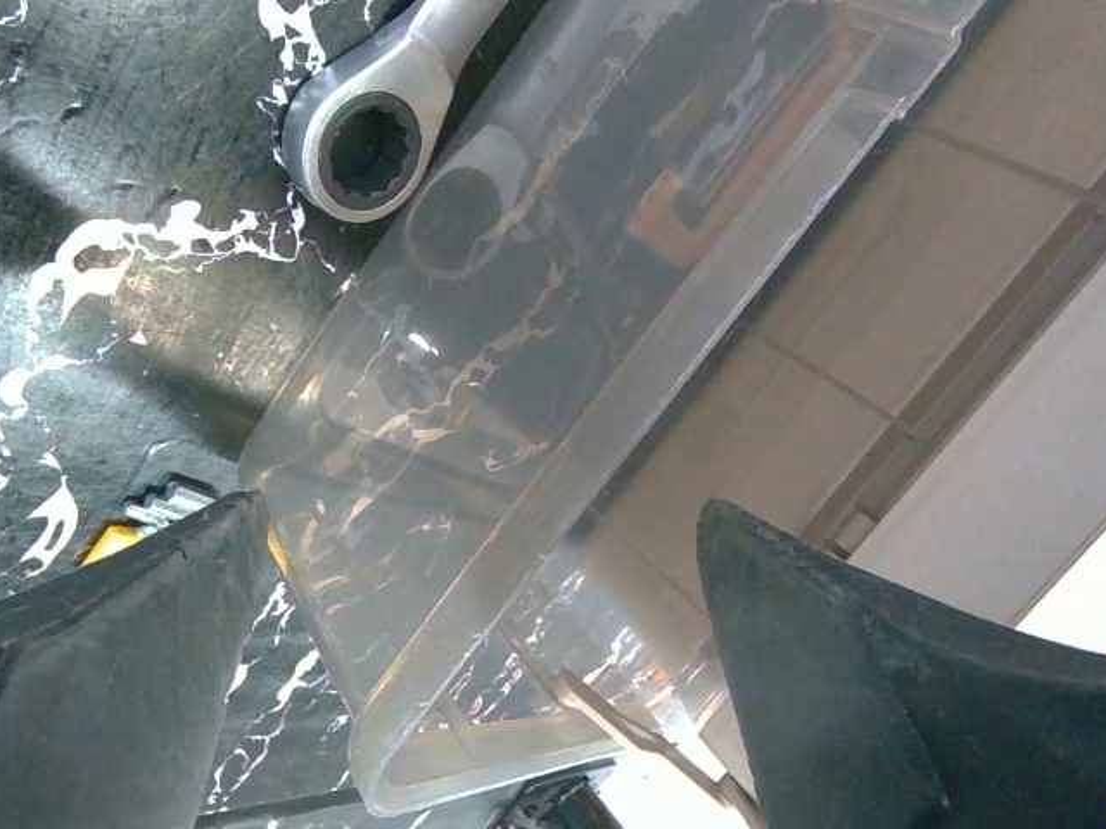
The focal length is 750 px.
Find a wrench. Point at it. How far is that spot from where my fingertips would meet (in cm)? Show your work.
Where the fingertips would meet: pixel (477, 511), depth ≈ 14.9 cm
Wrench: pixel (367, 111), depth ≈ 17.6 cm
Forward = object depth - fingertip depth = 17.6 - 14.9 = 2.7 cm
Right of the fingertips ≈ -2.7 cm
Down from the fingertips ≈ -9.1 cm
Total distance = sqrt(forward^2 + right^2 + down^2) = sqrt(2.7^2 + (-2.7)^2 + (-9.1)^2) = 9.9 cm
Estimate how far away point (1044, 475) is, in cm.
21.5
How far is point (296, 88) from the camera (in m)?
0.168
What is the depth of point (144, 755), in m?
0.098
